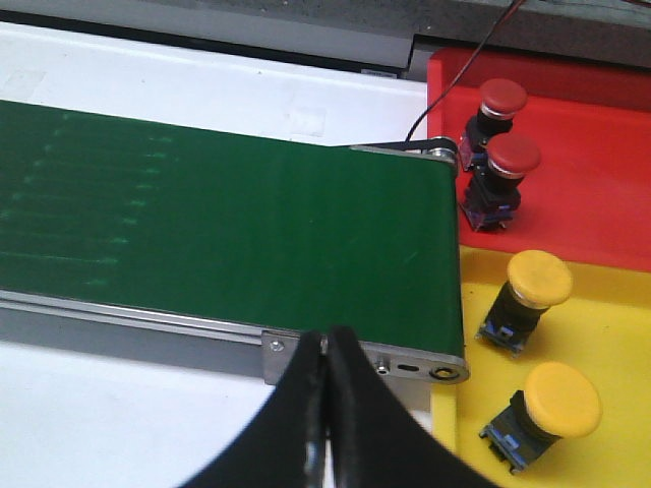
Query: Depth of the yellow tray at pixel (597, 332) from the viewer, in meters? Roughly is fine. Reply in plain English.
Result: The yellow tray at pixel (597, 332) has a depth from the camera of 0.36 meters.
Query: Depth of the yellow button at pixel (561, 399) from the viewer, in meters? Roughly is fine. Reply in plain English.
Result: The yellow button at pixel (561, 399) has a depth from the camera of 0.25 meters.
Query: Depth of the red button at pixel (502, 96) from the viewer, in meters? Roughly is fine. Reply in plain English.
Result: The red button at pixel (502, 96) has a depth from the camera of 0.39 meters.
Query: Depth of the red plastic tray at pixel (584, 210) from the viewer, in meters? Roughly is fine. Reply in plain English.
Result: The red plastic tray at pixel (584, 210) has a depth from the camera of 0.43 meters.
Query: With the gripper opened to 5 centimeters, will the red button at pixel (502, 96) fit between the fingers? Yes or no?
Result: yes
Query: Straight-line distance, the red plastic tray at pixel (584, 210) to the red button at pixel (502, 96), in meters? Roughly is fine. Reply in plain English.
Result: Going straight from the red plastic tray at pixel (584, 210) to the red button at pixel (502, 96) covers 0.12 meters.
